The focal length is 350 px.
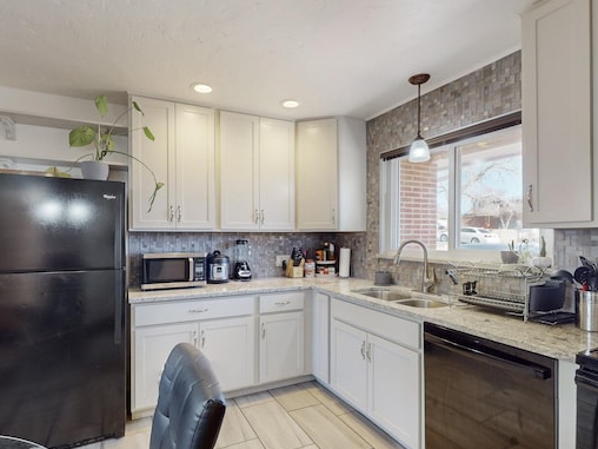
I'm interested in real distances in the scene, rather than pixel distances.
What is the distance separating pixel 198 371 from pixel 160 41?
1887 millimetres

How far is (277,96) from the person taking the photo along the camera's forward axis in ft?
9.31

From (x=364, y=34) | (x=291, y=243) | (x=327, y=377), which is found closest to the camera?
(x=364, y=34)

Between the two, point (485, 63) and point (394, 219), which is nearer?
point (485, 63)

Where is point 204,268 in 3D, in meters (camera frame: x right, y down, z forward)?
(-0.78, 0.36, 2.92)

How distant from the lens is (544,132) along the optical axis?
1666 millimetres

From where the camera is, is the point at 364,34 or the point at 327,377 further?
the point at 327,377

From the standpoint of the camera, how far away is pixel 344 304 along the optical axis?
2.59 metres

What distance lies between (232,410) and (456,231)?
2.14 metres

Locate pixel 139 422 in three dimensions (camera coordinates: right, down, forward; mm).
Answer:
(-1114, 1386, 2450)

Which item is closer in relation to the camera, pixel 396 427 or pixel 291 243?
pixel 396 427

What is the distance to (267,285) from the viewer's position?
9.57ft

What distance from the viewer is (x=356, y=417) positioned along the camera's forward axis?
2456 mm

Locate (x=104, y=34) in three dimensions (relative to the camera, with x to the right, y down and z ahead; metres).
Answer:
(-1.06, -1.03, 1.99)

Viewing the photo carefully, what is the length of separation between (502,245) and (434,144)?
89 centimetres

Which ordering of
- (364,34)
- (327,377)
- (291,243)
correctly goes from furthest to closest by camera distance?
(291,243), (327,377), (364,34)

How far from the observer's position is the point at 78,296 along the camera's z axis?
2.12 meters

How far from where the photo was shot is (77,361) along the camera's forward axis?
6.94 ft

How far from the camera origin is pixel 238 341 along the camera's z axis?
273 centimetres

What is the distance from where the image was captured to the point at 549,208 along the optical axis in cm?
164

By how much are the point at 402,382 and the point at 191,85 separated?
8.08ft

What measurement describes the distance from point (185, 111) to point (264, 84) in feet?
2.47

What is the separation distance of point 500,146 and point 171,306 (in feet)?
8.22
